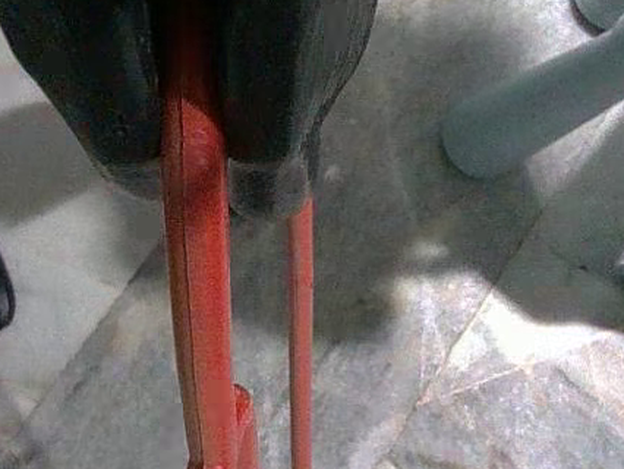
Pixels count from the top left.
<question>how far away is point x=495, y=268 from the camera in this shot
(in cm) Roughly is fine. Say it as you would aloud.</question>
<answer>sixty-five centimetres</answer>
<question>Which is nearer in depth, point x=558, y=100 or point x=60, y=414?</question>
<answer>point x=558, y=100</answer>
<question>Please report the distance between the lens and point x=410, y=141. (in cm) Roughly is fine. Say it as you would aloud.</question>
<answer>sixty-five centimetres</answer>
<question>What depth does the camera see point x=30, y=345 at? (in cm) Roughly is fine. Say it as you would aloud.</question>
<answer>sixty centimetres</answer>
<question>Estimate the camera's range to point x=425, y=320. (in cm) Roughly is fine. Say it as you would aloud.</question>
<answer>sixty-four centimetres</answer>
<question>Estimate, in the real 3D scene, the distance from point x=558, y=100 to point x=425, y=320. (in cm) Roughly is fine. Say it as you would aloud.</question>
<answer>twenty-six centimetres</answer>
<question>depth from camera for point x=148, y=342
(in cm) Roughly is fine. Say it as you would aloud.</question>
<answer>sixty-one centimetres</answer>
